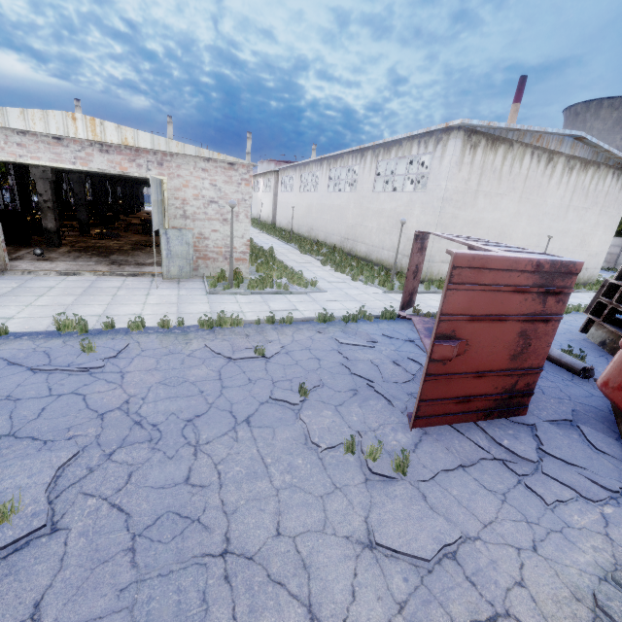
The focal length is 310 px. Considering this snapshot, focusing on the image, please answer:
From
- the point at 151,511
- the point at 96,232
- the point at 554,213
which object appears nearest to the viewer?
the point at 151,511

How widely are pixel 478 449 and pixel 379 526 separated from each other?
245cm

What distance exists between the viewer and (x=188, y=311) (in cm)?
990

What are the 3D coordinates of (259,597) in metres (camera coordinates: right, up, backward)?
(-0.50, -2.72, -2.96)

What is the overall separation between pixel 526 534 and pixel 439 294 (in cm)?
1291

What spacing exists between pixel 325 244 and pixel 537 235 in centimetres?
1605

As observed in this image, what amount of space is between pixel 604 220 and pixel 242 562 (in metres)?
29.4

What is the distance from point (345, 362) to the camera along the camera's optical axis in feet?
25.1

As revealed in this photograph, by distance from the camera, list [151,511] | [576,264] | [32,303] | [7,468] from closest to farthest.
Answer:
1. [151,511]
2. [7,468]
3. [576,264]
4. [32,303]

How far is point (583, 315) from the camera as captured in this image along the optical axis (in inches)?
578

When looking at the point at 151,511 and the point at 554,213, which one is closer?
the point at 151,511

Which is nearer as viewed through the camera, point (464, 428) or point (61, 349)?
point (464, 428)

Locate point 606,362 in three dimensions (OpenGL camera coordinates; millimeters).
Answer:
(9003, -1552, -9461)

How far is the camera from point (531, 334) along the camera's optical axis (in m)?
5.48

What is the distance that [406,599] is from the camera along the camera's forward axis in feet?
10.1

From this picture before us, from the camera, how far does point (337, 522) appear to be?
3748 mm

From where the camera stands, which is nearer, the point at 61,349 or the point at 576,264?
the point at 576,264

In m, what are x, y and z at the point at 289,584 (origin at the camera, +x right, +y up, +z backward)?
(-0.22, -2.71, -3.08)

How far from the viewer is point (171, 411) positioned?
5328 millimetres

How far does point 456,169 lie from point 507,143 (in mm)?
3513

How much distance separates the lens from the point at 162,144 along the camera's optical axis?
39.3 feet

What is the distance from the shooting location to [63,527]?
133 inches

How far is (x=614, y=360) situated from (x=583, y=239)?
67.6ft
